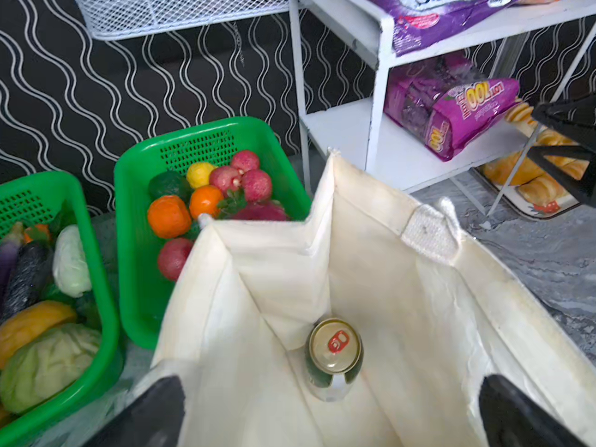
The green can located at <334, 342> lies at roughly 33cm from the camera.
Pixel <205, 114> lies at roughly 59cm from the camera.
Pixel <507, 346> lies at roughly 17cm from the camera.
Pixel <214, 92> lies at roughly 57cm from the camera.
